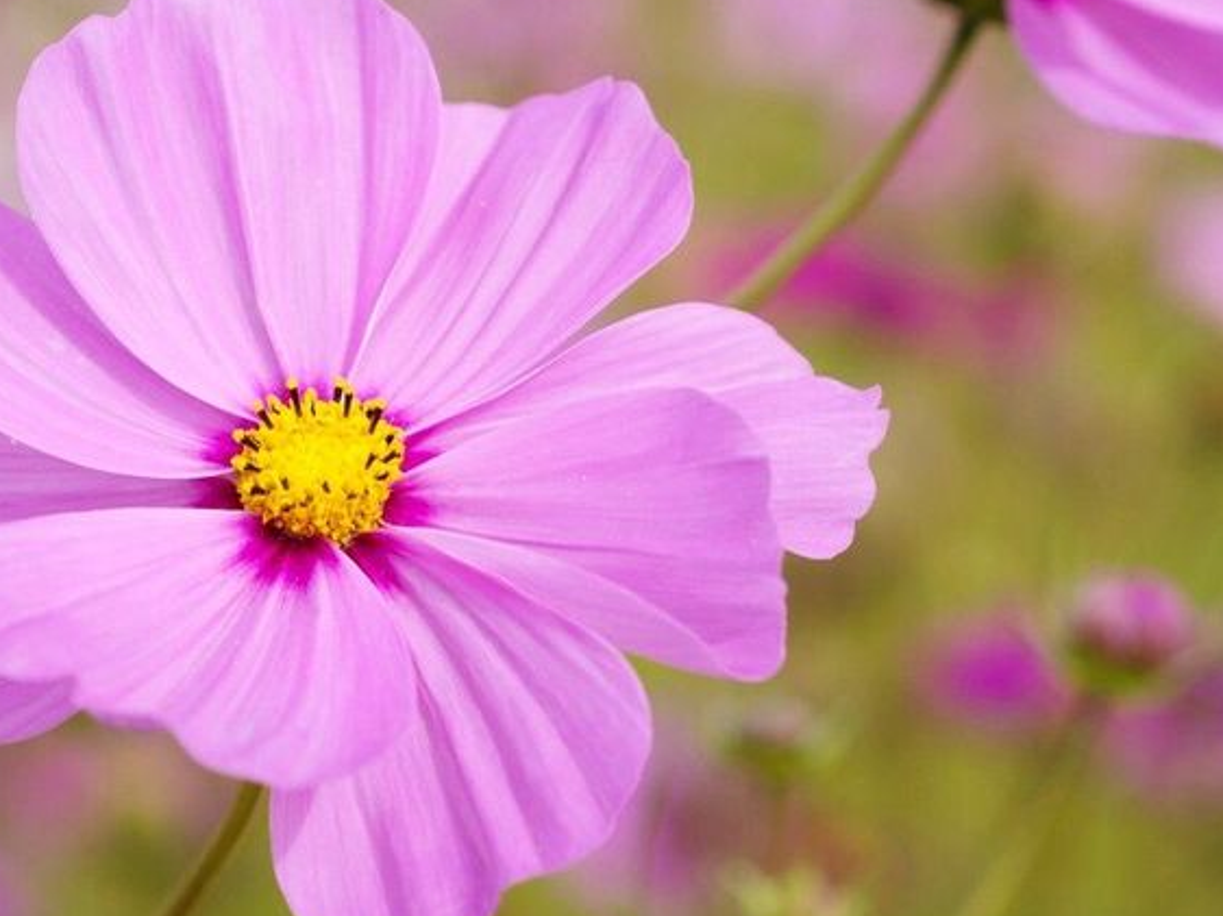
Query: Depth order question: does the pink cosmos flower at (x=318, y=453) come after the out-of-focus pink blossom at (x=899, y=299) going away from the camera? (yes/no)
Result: No
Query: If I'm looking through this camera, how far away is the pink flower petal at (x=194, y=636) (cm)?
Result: 15.5 cm
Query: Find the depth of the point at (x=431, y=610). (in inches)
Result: 6.5 in
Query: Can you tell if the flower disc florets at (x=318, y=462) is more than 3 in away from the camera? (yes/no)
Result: Yes
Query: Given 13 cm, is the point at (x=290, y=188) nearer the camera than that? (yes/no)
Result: No
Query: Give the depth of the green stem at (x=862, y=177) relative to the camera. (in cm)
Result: 17.8 cm
